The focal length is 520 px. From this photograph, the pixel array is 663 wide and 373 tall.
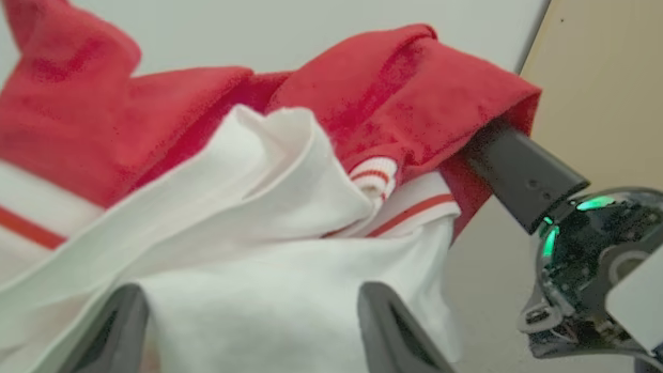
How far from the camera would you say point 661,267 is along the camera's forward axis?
0.168 metres

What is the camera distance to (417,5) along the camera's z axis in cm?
119.0

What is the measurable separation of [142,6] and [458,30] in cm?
89.6

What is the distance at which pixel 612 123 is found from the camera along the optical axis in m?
1.473

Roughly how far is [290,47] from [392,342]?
34.86 inches

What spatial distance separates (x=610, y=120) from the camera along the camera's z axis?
147.5cm

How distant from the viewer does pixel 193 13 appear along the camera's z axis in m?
0.745

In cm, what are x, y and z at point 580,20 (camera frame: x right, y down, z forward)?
(61.3, -40.8, 147.0)

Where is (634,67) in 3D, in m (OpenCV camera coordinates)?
(0.728, -0.282, 1.429)

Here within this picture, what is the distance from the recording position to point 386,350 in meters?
0.089

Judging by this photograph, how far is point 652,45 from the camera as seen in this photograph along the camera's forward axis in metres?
1.401

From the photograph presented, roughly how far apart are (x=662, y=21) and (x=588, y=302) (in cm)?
141.4

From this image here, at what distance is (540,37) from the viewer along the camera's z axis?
5.031 ft

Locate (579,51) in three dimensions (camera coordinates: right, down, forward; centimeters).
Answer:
(61.9, -33.5, 148.2)

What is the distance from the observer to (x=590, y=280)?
21.0 centimetres
